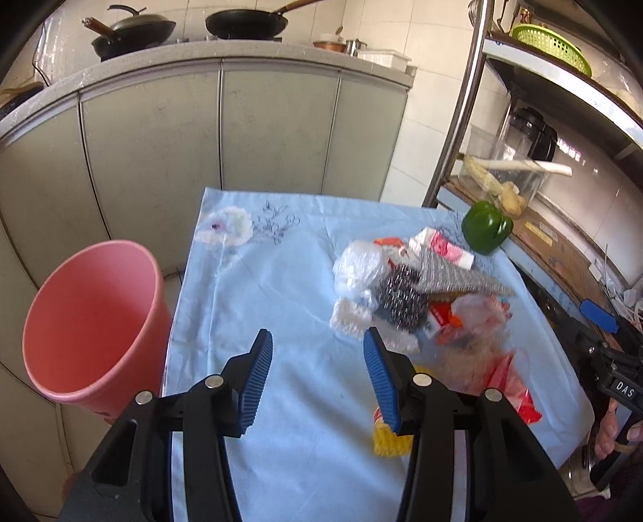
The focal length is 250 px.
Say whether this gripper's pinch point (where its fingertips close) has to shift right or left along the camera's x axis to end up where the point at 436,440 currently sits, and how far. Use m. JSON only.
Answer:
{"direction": "right", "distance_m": 0.031}

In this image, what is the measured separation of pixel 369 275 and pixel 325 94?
2.401 ft

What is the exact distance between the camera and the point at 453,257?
0.980 feet

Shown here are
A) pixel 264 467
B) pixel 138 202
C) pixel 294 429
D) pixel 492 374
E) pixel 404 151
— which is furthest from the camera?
pixel 404 151

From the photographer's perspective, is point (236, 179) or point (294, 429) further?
point (236, 179)

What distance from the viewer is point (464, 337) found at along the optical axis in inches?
8.11

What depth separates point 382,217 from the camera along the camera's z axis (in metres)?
0.37

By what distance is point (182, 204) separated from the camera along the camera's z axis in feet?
2.15

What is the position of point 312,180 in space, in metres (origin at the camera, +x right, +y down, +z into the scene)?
(-0.029, -0.350, 0.889)

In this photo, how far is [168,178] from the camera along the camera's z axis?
0.57 m

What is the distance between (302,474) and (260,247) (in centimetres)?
24.3

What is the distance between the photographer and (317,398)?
176 millimetres

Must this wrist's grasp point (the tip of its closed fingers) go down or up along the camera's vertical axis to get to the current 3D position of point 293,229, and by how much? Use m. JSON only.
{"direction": "up", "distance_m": 0.092}

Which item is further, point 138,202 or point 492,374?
point 138,202

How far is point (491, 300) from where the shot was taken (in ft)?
0.62

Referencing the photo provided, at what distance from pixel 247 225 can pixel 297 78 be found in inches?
22.99

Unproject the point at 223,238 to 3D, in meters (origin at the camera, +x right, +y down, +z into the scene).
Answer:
(-0.120, -0.043, 0.289)

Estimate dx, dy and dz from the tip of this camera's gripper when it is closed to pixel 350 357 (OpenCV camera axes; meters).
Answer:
(0.027, 0.040, 0.077)

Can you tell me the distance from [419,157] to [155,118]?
98.7 centimetres

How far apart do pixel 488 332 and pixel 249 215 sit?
12.56 inches

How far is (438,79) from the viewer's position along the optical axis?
2.207 ft

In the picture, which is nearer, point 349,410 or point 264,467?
point 264,467

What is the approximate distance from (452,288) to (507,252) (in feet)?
1.24

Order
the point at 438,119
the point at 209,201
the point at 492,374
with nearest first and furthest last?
the point at 492,374 < the point at 209,201 < the point at 438,119

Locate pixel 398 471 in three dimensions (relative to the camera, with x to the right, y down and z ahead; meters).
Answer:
(0.059, 0.149, 0.135)

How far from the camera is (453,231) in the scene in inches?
15.36

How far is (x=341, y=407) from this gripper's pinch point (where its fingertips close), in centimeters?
8.4
